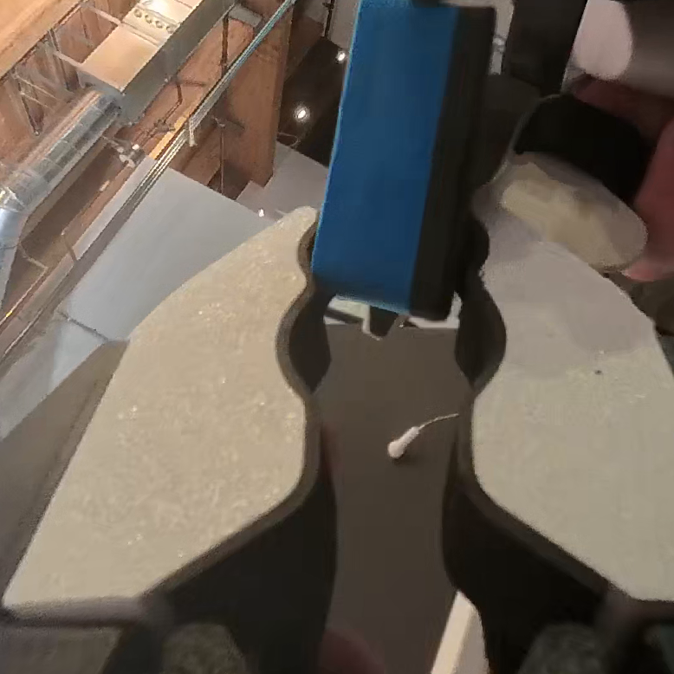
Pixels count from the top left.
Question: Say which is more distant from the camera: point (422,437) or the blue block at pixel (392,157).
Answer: point (422,437)

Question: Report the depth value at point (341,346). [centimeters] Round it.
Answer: 54

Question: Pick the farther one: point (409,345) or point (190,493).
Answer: point (409,345)

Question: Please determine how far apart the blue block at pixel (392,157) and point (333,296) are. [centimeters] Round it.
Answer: 2

